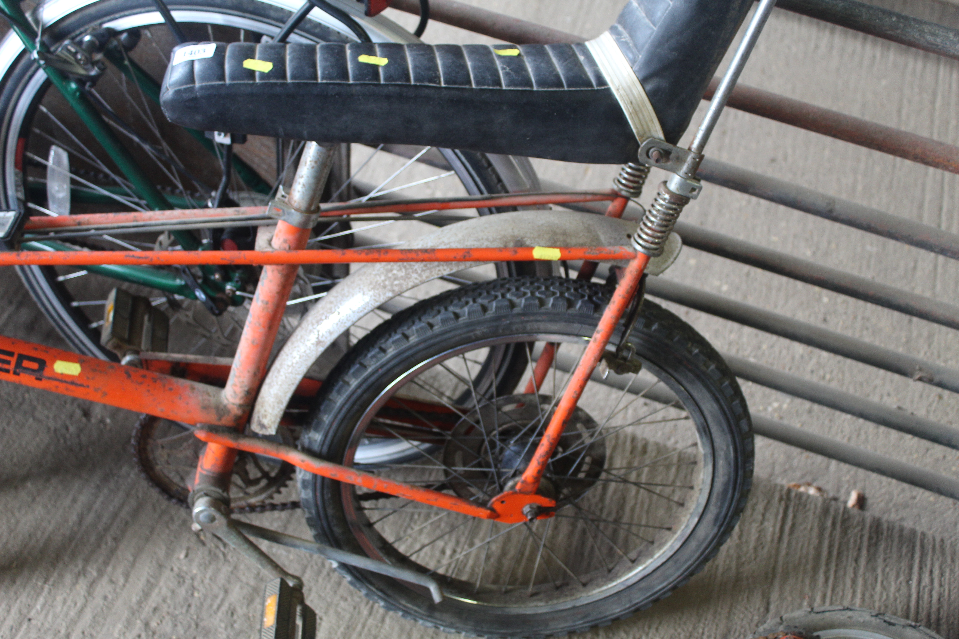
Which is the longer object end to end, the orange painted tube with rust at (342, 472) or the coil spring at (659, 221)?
Comparing the orange painted tube with rust at (342, 472) and the coil spring at (659, 221), the one that measures more along its longest axis is the orange painted tube with rust.
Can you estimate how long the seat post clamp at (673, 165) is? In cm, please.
Measured along its longest side, the seat post clamp at (673, 165) is about 7.3 centimeters.
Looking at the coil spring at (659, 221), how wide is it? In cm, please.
The span of the coil spring at (659, 221) from edge to edge is 3.0 centimeters.
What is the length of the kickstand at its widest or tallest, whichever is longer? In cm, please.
The longest visible dimension of the kickstand is 31.1 centimeters.
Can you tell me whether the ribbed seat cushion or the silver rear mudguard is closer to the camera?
Between the ribbed seat cushion and the silver rear mudguard, the one that comes first in depth is the ribbed seat cushion.
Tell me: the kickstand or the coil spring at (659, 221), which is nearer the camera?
Depth-wise, of the kickstand and the coil spring at (659, 221), the nearer is the coil spring.
